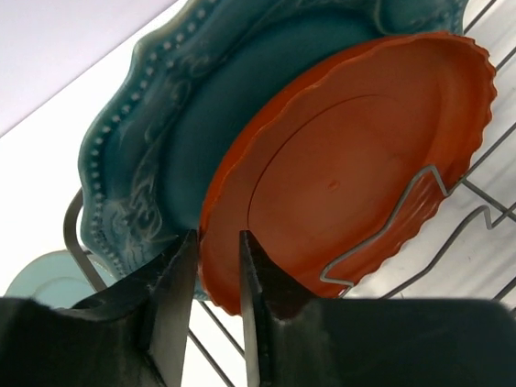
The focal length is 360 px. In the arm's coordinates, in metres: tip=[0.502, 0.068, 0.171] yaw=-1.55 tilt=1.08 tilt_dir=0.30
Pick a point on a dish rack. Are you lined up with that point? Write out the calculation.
Dish rack: at (441, 263)
Going straight down, the gripper lands at: (227, 239)
Offset right in the image ≈ 0.086 m
Offset up in the image ≈ -0.015 m
Image right, in the arm's axes = (cos(yaw), sin(yaw)) = (cos(-1.55), sin(-1.55)) = (0.021, -1.000)
Image up, in the arm's axes = (-sin(yaw), cos(yaw)) = (1.000, 0.021)
Move = offset right · image right + offset up · image up = 0.086 · (0.021, -1.000) + (-0.015) · (1.000, 0.021) = (-0.013, -0.086) m
New position = tip + move = (0.502, 0.068) + (-0.013, -0.086) = (0.489, -0.018) m
Length of the move = √((-0.013)² + (-0.086)²) = 0.087 m
Lined up (within 0.02 m)? 0.087 ≥ 0.02, so no
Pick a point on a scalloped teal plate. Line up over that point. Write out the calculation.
Scalloped teal plate: at (247, 32)
Going straight down, the gripper lands at: (227, 239)
Offset right in the image ≈ 0.026 m
Offset up in the image ≈ 0.070 m
Image right, in the arm's axes = (cos(yaw), sin(yaw)) = (cos(-1.55), sin(-1.55)) = (0.021, -1.000)
Image up, in the arm's axes = (-sin(yaw), cos(yaw)) = (1.000, 0.021)
Move = offset right · image right + offset up · image up = 0.026 · (0.021, -1.000) + 0.070 · (1.000, 0.021) = (0.071, -0.025) m
New position = tip + move = (0.502, 0.068) + (0.071, -0.025) = (0.573, 0.043) m
Length of the move = √(0.071² + (-0.025)²) = 0.075 m
Already lined up (within 0.02 m)? 0.075 ≥ 0.02, so no
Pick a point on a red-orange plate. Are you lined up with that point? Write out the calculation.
Red-orange plate: at (315, 176)
Going straight down, the gripper lands at: (227, 239)
Offset right in the image ≈ 0.032 m
Offset up in the image ≈ 0.030 m
Image right, in the arm's axes = (cos(yaw), sin(yaw)) = (cos(-1.55), sin(-1.55)) = (0.021, -1.000)
Image up, in the arm's axes = (-sin(yaw), cos(yaw)) = (1.000, 0.021)
Move = offset right · image right + offset up · image up = 0.032 · (0.021, -1.000) + 0.030 · (1.000, 0.021) = (0.031, -0.031) m
New position = tip + move = (0.502, 0.068) + (0.031, -0.031) = (0.533, 0.037) m
Length of the move = √(0.031² + (-0.031)²) = 0.044 m
Lined up (within 0.02 m)? 0.044 ≥ 0.02, so no
